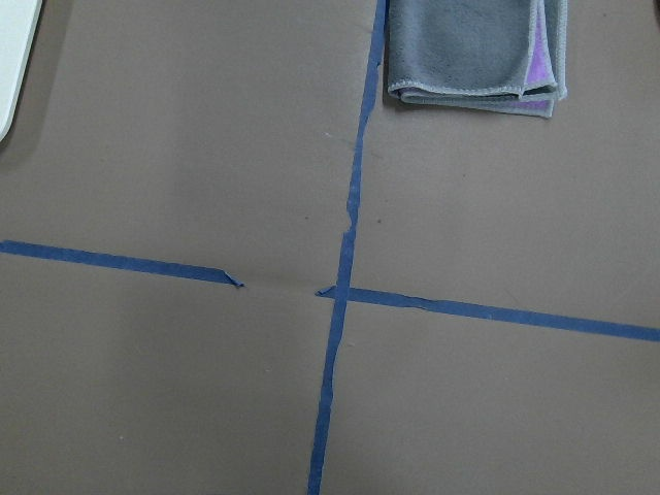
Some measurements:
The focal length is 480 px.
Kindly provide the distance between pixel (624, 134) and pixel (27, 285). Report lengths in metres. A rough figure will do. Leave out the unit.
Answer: 0.47
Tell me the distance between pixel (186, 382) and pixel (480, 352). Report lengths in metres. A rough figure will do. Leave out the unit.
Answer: 0.22
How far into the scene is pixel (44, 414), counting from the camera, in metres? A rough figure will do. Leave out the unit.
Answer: 0.35
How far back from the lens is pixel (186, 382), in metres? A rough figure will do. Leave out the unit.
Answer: 0.35
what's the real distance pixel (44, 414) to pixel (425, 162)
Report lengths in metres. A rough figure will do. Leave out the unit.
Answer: 0.34
